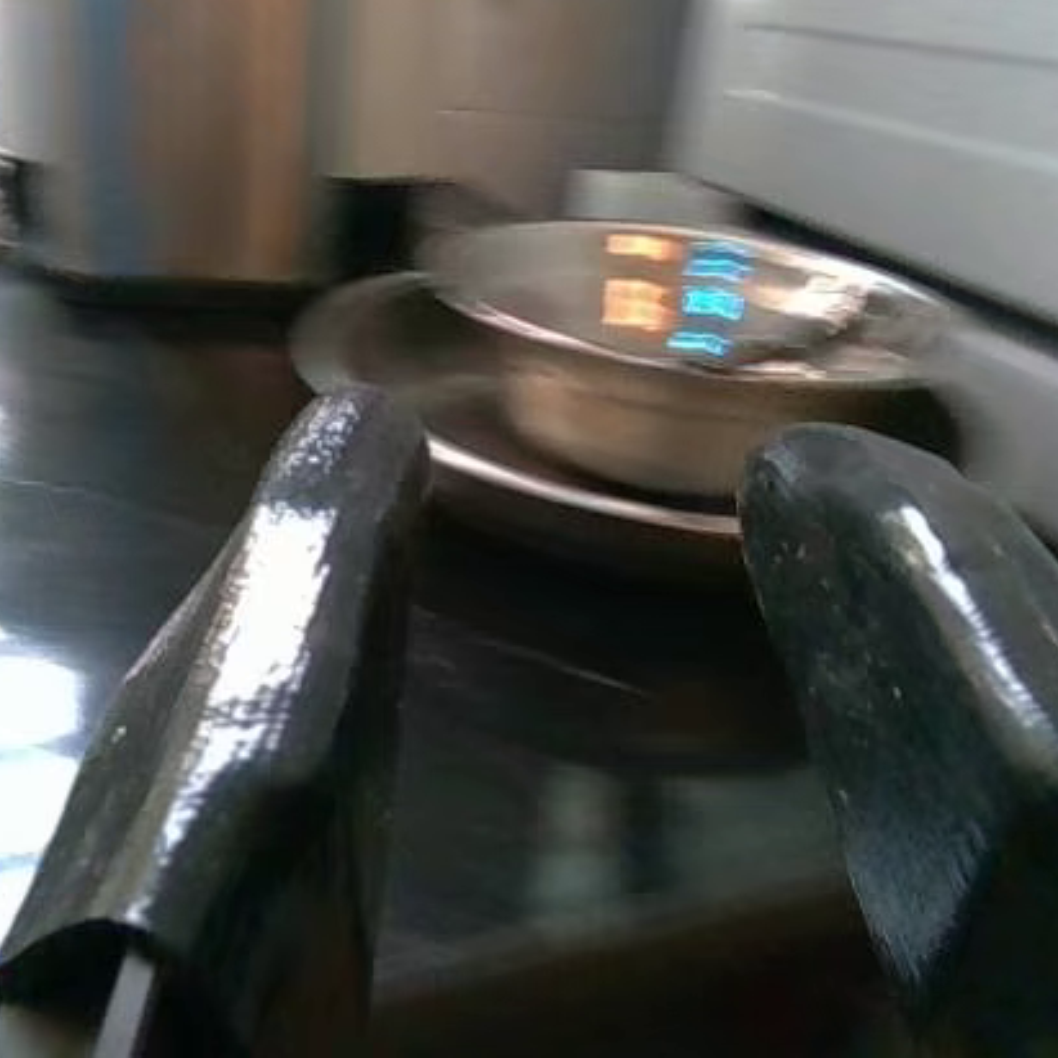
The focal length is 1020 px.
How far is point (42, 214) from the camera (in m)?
0.403
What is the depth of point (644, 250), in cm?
33.9
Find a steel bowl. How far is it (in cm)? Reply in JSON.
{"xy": [613, 297], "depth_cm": 33.4}
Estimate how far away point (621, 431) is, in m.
0.268
